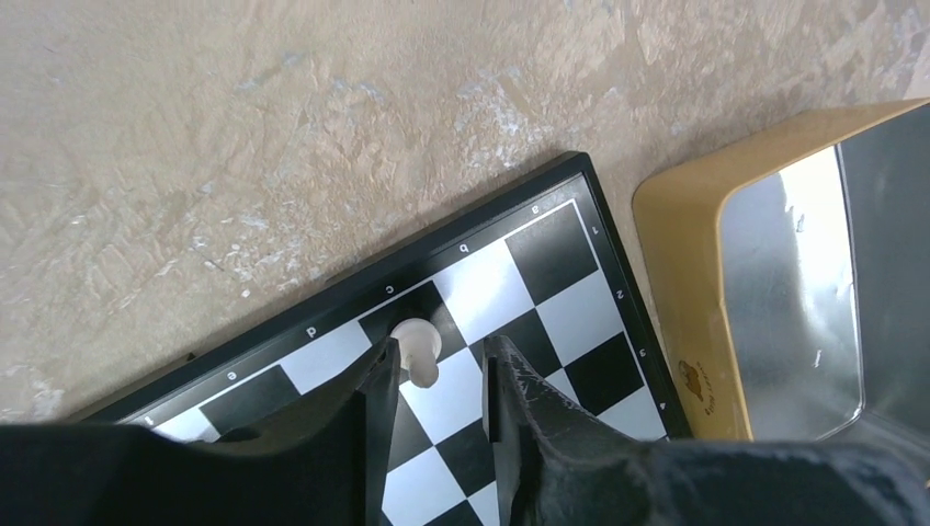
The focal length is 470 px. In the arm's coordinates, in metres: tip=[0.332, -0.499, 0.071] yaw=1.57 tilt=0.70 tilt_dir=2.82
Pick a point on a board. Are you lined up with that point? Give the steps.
Board: at (518, 273)
Spot straight below the gripper: (430, 321)
Gap right in the picture ≈ 0.036 m
Gap up in the picture ≈ 0.016 m
Picture right, in the arm's axes = (cos(yaw), sin(yaw)) = (cos(1.57), sin(1.57)) = (0.001, 1.000)
Picture up, in the arm's axes = (-sin(yaw), cos(yaw)) = (-1.000, 0.001)
Move = gap right × picture right + gap up × picture up = 0.036 × (0.001, 1.000) + 0.016 × (-1.000, 0.001) = (-0.016, 0.036) m
Target = tip + move = (0.332, -0.499) + (-0.016, 0.036) = (0.316, -0.463) m
Distance to move = √((-0.016)² + 0.036²) = 0.039 m
Lined up (within 0.02 m)? 0.039 ≥ 0.02, so no
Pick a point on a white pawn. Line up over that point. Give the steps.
White pawn: at (415, 333)
Spot straight below the gripper: (430, 321)
Gap right in the picture ≈ -0.007 m
Gap up in the picture ≈ -0.003 m
Picture right, in the arm's axes = (cos(yaw), sin(yaw)) = (cos(1.57), sin(1.57)) = (0.001, 1.000)
Picture up, in the arm's axes = (-sin(yaw), cos(yaw)) = (-1.000, 0.001)
Move = gap right × picture right + gap up × picture up = -0.007 × (0.001, 1.000) + (-0.003) × (-1.000, 0.001) = (0.003, -0.007) m
Target = tip + move = (0.332, -0.499) + (0.003, -0.007) = (0.335, -0.506) m
Distance to move = √(0.003² + (-0.007)²) = 0.008 m
Lined up before moving (within 0.02 m)? 0.008 < 0.02, so yes
